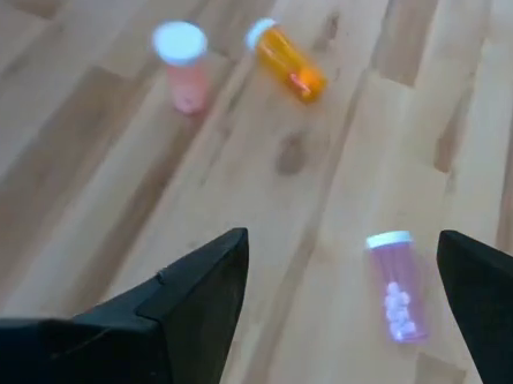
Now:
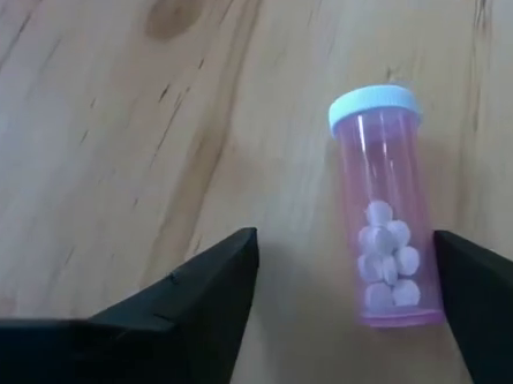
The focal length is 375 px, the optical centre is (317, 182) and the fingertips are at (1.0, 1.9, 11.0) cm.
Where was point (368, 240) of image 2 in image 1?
[389, 302]
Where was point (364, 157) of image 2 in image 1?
[390, 267]
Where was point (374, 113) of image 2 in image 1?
[390, 245]
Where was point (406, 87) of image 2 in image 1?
[407, 229]
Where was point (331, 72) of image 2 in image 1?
[371, 211]
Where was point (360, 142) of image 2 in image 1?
[384, 258]
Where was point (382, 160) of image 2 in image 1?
[395, 265]
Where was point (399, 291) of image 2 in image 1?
[405, 326]
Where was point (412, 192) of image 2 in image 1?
[410, 279]
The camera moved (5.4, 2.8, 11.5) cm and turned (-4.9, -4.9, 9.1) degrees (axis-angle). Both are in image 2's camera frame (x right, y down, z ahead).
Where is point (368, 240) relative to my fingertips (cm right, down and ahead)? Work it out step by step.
Match in image 1: (389, 302)
Lens distortion: small
With the camera's turn undone = (389, 302) rotated by (4.9, 4.9, -9.1) degrees = (437, 255)
Shift in x = 437 − 368 = 69 px
Pixels from centre = 437 − 317 = 120 px
Depth = (focal length × move right − pixels from centre × move ahead) / shift = (375 × 5.4 − 120 × 11.5) / 69 = (2025 − 1380) / 69 = 645 / 69 = 9.3 cm
Right of the camera = (x − centre x) × depth / focal length = (368 − 317) × 9.3 / 375 = 1.3 cm
Down from the camera = (y − centre y) × depth / focal length = (240 − 182) × 9.3 / 375 = 1.4 cm
From the fingertips = (right, down, depth) − fingertips = (1.3, 1.4, 9.3) − (1.0, 1.9, 11.0) = (0.3, -0.5, -1.7) cm
Between the fingers? yes
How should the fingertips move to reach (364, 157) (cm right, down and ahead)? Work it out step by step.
Match in image 1: (390, 267)
Lens distortion: small
With the camera's turn undone = (390, 267) rotated by (4.9, 4.9, -9.1) degrees = (433, 220)
Shift in x = 433 − 364 = 69 px
Pixels from centre = 433 − 317 = 116 px
Depth = (focal length × move right − pixels from centre × move ahead) / shift = (375 × 5.4 − 116 × 11.5) / 69 = (2025 − 1334) / 69 = 691 / 69 = 10.0 cm
Right of the camera = (x − centre x) × depth / focal length = (364 − 317) × 10.0 / 375 = 1.3 cm
Down from the camera = (y − centre y) × depth / focal length = (157 − 182) × 10.0 / 375 = -0.7 cm
From the fingertips = (right, down, depth) − fingertips = (1.3, -0.7, 10.0) − (1.0, 1.9, 11.0) = (0.3, -2.6, -1.0) cm
Between the fingers? no
